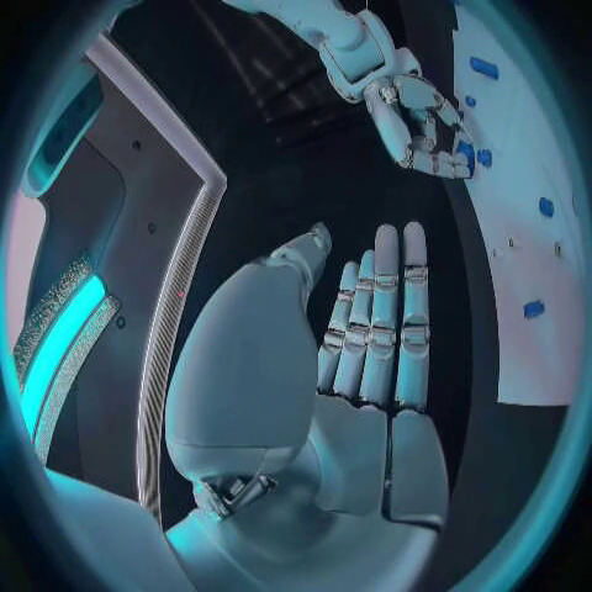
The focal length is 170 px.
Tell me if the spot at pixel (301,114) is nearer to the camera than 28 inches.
no

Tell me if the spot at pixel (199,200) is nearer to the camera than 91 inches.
yes

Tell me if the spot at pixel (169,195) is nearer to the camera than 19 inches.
no

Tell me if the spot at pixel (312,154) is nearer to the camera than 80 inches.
yes

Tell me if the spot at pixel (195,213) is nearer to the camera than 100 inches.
yes

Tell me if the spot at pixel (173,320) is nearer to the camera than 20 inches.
no

